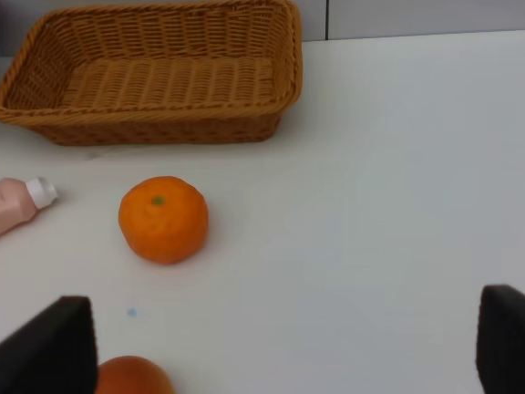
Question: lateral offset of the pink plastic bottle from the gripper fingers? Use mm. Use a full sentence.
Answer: The TCP must translate sideways to align with the pink plastic bottle, by 230 mm left.

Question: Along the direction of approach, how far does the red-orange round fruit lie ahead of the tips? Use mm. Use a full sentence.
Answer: To be level with the red-orange round fruit, the gripper must still advance 168 mm.

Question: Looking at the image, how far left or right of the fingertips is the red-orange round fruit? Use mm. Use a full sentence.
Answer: The horizontal offset in the image from the tool tip to the red-orange round fruit is 87 mm left.

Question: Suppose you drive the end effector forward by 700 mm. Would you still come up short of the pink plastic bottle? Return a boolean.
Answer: false

